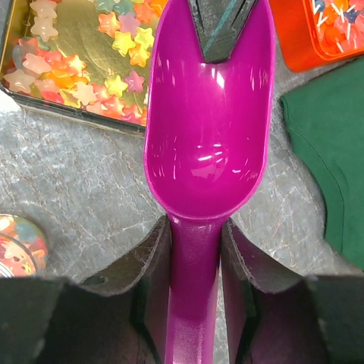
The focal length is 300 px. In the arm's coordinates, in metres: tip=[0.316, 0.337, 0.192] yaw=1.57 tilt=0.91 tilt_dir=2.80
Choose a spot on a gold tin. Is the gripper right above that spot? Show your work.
Gold tin: at (72, 26)
Where the gripper would land: (196, 224)
Offset right in the image ≈ -0.057 m
Offset up in the image ≈ 0.165 m
Image right, in the arm's axes = (cos(yaw), sin(yaw)) = (cos(1.57), sin(1.57)) = (0.001, 1.000)
Image up, in the arm's axes = (-sin(yaw), cos(yaw)) = (-1.000, 0.001)
Move = offset right × image right + offset up × image up = -0.057 × (0.001, 1.000) + 0.165 × (-1.000, 0.001) = (-0.165, -0.057) m
New position = tip + move = (0.316, 0.337) + (-0.165, -0.057) = (0.151, 0.280) m
Distance to move = √((-0.165)² + (-0.057)²) = 0.175 m
Lined up (within 0.02 m)? 0.175 ≥ 0.02, so no
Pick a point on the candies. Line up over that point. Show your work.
Candies: at (62, 78)
Where the gripper would land: (196, 224)
Offset right in the image ≈ -0.066 m
Offset up in the image ≈ 0.113 m
Image right, in the arm's axes = (cos(yaw), sin(yaw)) = (cos(1.57), sin(1.57)) = (0.001, 1.000)
Image up, in the arm's axes = (-sin(yaw), cos(yaw)) = (-1.000, 0.001)
Move = offset right × image right + offset up × image up = -0.066 × (0.001, 1.000) + 0.113 × (-1.000, 0.001) = (-0.113, -0.066) m
New position = tip + move = (0.316, 0.337) + (-0.113, -0.066) = (0.203, 0.271) m
Distance to move = √((-0.113)² + (-0.066)²) = 0.131 m
Lined up to begin with (within 0.02 m)? 0.131 ≥ 0.02, so no
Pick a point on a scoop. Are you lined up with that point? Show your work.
Scoop: at (206, 129)
Where the gripper would land: (196, 224)
Offset right in the image ≈ 0.008 m
Offset up in the image ≈ 0.048 m
Image right, in the arm's axes = (cos(yaw), sin(yaw)) = (cos(1.57), sin(1.57)) = (0.001, 1.000)
Image up, in the arm's axes = (-sin(yaw), cos(yaw)) = (-1.000, 0.001)
Move = offset right × image right + offset up × image up = 0.008 × (0.001, 1.000) + 0.048 × (-1.000, 0.001) = (-0.048, 0.008) m
New position = tip + move = (0.316, 0.337) + (-0.048, 0.008) = (0.268, 0.345) m
Distance to move = √((-0.048)² + 0.008²) = 0.049 m
Lined up (within 0.02 m)? 0.049 ≥ 0.02, so no
